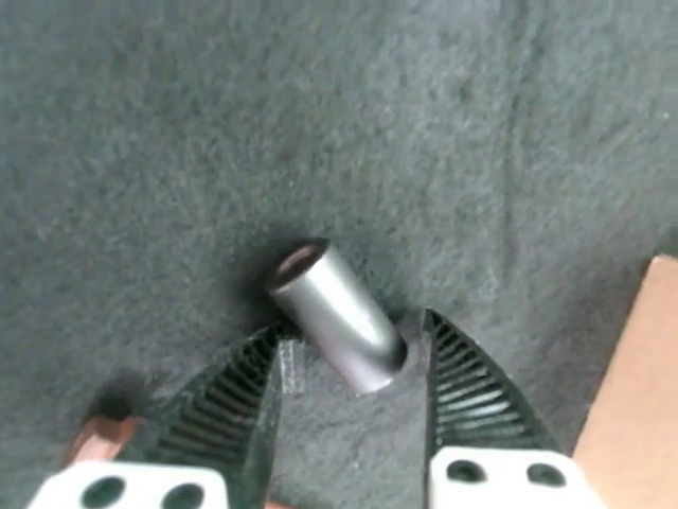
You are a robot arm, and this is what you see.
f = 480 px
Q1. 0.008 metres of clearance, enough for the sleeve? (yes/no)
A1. No

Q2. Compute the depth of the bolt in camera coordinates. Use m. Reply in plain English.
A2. The depth at the bolt is 0.119 metres.

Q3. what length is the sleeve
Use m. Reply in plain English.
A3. The estimated length of the sleeve is 0.041 metres.

